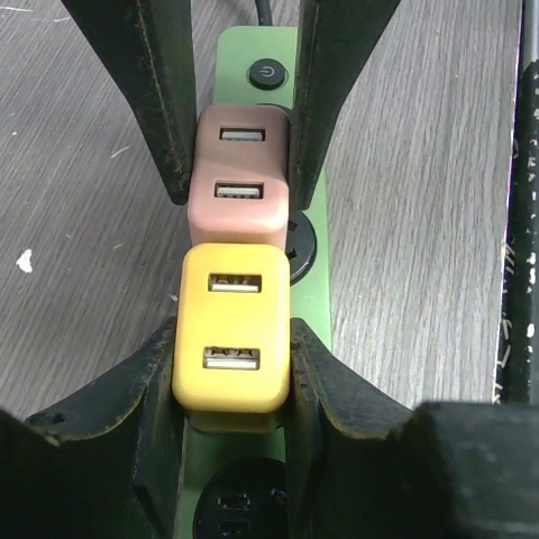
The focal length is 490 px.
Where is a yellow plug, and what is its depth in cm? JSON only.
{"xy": [230, 356], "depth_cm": 10.7}
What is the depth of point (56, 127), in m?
0.225
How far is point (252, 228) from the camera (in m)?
0.119
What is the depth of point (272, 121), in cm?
12.9
